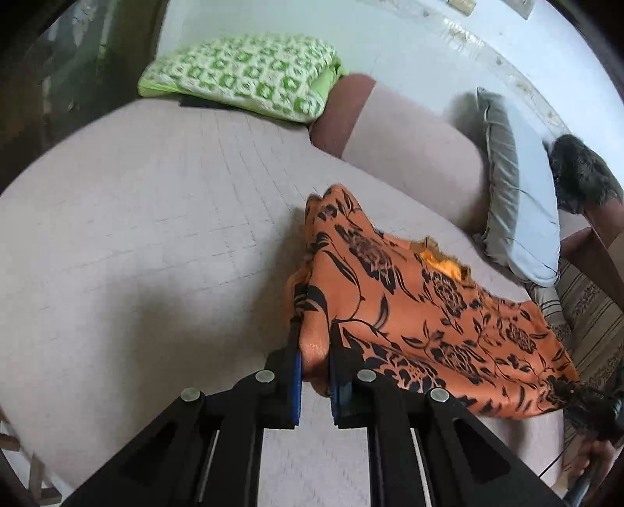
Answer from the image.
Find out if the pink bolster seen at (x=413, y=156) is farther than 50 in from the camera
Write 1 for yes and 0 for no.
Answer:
0
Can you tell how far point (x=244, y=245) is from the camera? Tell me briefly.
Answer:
Roughly 11.3 in from the viewpoint.
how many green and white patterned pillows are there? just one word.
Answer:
one
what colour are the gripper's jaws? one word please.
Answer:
black
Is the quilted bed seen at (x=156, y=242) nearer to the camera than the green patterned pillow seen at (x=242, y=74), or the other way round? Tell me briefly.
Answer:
The quilted bed, by the look of it.
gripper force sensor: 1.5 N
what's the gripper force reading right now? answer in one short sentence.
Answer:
the gripper force reads 1.5 N.
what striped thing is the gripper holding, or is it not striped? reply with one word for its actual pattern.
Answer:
floral
